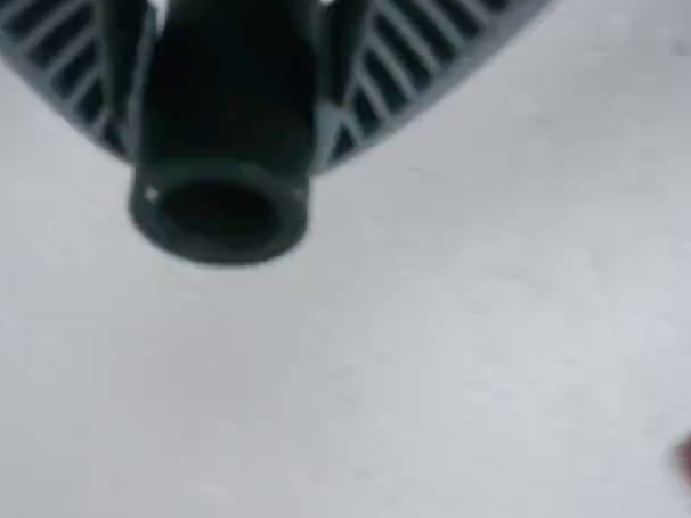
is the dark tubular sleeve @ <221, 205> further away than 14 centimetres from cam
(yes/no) no
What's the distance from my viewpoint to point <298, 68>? 6.0 centimetres
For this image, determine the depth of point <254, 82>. 5.7 centimetres
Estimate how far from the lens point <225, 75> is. 5.7 centimetres
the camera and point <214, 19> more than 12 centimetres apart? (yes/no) no
